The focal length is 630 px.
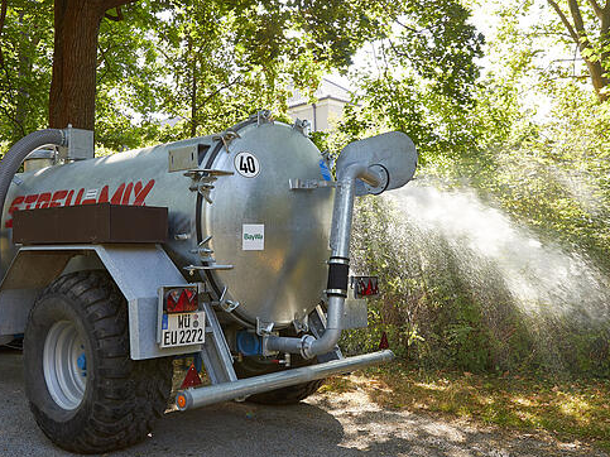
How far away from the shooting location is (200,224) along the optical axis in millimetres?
4535

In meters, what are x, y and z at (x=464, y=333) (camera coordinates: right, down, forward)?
(1.89, 1.26, 7.60)

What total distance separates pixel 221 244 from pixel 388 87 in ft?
29.4

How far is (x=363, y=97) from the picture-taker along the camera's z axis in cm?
1435

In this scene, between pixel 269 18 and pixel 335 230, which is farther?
pixel 269 18

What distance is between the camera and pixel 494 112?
15.1m

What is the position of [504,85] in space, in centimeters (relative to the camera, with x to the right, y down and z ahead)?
(553, -399, 1780)

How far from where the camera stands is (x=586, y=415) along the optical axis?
587cm

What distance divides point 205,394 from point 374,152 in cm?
230

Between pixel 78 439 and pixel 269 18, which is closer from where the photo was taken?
pixel 78 439

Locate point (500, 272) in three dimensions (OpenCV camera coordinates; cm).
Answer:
(236, 53, 772)

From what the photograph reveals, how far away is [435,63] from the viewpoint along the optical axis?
1001 centimetres

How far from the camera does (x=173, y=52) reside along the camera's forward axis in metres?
16.9

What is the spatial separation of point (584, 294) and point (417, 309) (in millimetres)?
1911

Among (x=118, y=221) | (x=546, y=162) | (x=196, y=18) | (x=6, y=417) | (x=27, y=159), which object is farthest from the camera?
(x=196, y=18)

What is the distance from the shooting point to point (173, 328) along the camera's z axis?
4191 millimetres

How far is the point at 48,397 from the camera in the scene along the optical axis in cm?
476

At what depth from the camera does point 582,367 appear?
7255 millimetres

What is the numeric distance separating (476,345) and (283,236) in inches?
152

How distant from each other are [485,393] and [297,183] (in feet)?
11.0

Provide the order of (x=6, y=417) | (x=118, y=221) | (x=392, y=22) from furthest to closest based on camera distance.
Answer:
(x=392, y=22)
(x=6, y=417)
(x=118, y=221)

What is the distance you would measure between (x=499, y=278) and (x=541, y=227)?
2.68ft

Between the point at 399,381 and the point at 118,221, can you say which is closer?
the point at 118,221
